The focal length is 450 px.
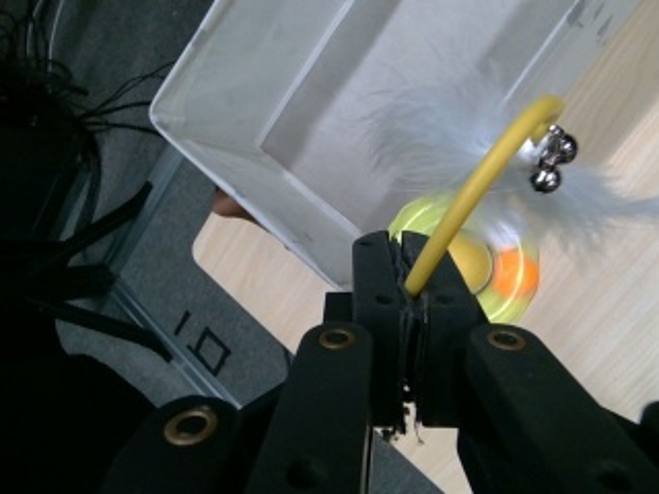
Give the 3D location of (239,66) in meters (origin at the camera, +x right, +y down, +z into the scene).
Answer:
(-0.097, -0.196, 0.491)

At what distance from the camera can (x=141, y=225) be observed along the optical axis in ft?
5.028

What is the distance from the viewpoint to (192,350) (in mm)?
1464

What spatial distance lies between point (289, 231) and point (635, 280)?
354 millimetres

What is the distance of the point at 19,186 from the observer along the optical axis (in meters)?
1.482

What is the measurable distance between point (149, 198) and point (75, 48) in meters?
0.647

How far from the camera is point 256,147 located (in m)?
0.599

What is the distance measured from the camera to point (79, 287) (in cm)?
149.3

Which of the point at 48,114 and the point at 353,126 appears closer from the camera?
the point at 353,126

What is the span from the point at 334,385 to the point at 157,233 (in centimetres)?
155.6

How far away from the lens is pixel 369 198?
54.8 centimetres

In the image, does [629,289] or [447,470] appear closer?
[629,289]

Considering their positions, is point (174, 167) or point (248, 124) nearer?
point (248, 124)

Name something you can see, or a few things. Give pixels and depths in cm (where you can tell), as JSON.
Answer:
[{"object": "grey fabric box", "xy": [260, 194], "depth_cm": 43.9}, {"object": "white feather", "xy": [620, 202]}, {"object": "orange ball", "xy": [511, 272]}]

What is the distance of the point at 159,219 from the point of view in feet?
4.929

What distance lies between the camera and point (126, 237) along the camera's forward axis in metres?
1.555

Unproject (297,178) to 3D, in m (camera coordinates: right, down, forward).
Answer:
(-0.041, -0.090, 0.586)

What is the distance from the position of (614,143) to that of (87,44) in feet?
5.745
